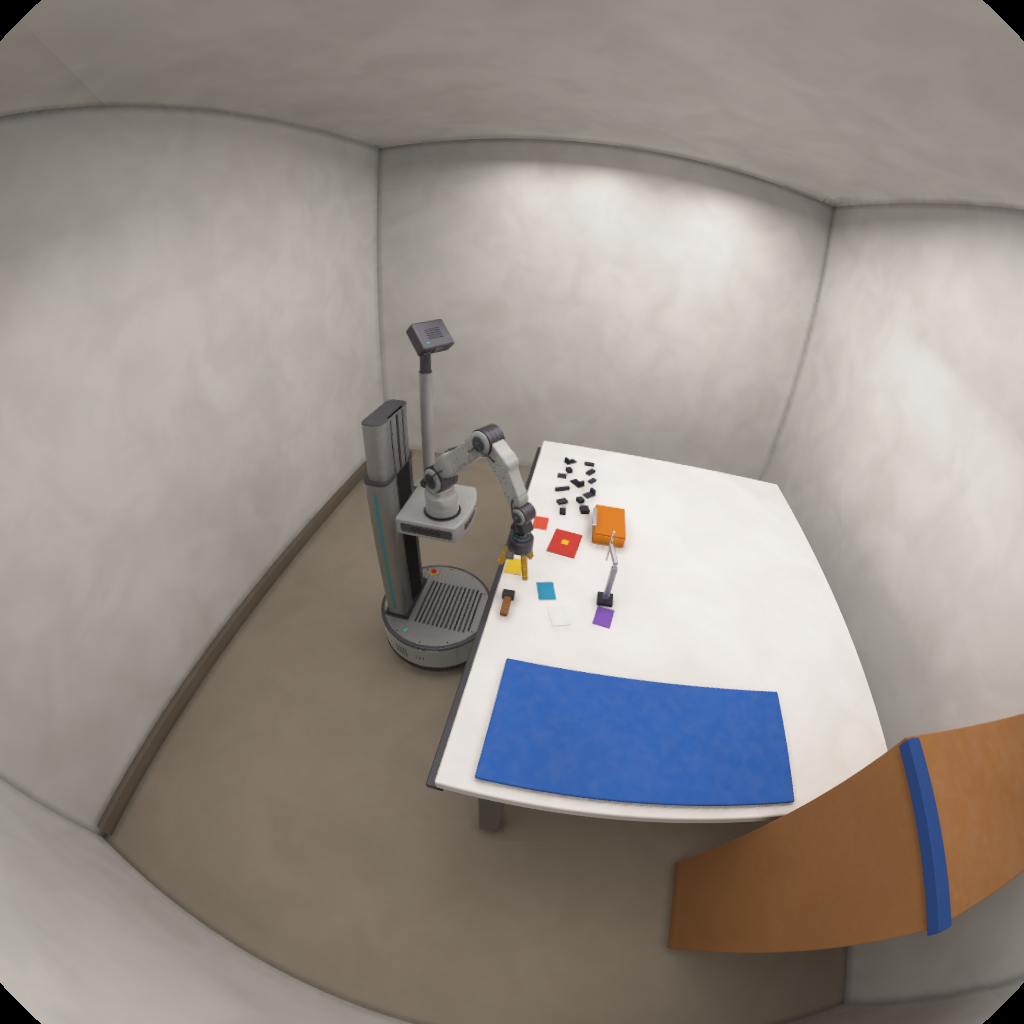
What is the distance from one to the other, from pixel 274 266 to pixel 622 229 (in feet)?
7.426

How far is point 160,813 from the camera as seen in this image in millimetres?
1076

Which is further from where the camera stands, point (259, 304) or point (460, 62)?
point (259, 304)

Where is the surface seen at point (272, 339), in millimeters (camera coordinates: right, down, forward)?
(-1367, -985, 1986)

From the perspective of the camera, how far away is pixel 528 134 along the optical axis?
78.95 inches

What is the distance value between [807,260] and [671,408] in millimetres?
1665

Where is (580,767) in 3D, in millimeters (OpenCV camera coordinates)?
(184, 687, 974)

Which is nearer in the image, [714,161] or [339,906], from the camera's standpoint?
[339,906]

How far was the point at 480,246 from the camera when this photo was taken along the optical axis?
8.733 ft

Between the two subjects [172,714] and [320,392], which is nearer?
[172,714]

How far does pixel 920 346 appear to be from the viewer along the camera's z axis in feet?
4.135

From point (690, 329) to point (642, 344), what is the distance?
390 mm

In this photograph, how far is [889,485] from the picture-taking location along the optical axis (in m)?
1.552

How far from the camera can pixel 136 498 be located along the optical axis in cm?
129.2

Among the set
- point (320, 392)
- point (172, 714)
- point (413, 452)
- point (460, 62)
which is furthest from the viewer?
point (413, 452)

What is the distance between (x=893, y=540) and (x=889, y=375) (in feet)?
2.969

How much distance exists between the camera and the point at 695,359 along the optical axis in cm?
283.2

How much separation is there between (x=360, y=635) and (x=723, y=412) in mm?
3058

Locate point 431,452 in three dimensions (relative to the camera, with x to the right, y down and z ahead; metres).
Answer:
(-0.338, -0.250, 1.729)

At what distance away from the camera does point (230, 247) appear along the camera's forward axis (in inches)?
56.79

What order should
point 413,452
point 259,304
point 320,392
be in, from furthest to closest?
point 413,452, point 320,392, point 259,304

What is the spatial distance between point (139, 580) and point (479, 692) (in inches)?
62.92

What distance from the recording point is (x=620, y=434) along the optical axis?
3.331 meters
